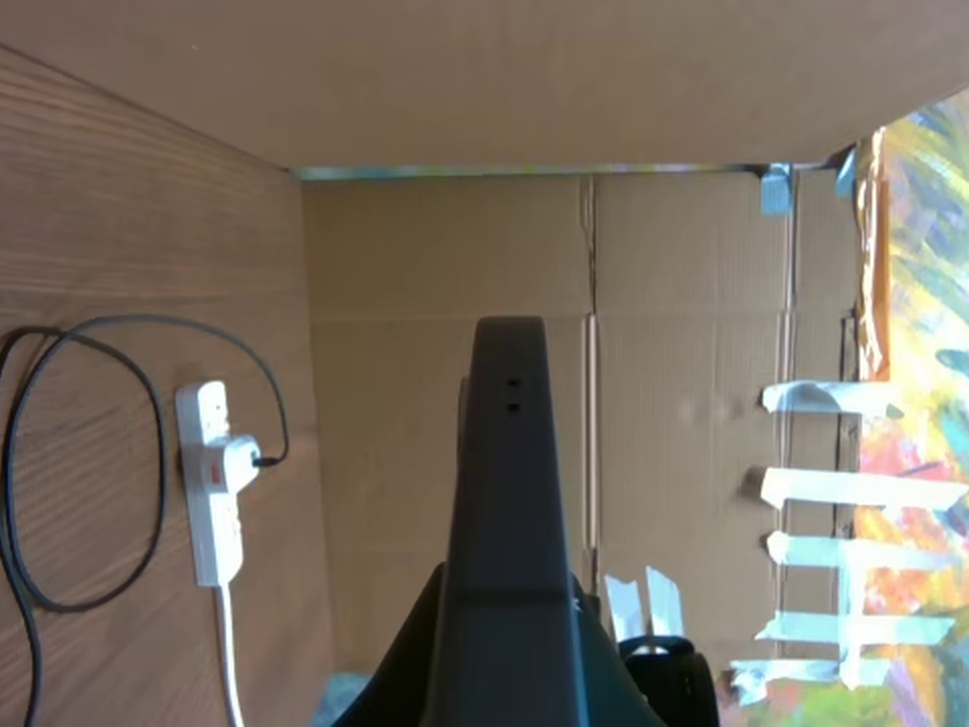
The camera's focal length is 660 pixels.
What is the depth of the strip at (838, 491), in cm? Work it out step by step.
Real size: about 31.2 cm
Endpoints: (762, 486), (957, 499)
Apparent size = sqrt((957 - 762)^2 + (499 - 486)^2) = 195 px
Depth = focal length * real size / apparent size = 660 * 31.2 / 195 = 105.6 cm
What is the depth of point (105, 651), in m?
0.513
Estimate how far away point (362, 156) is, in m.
0.862
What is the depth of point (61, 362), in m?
0.474
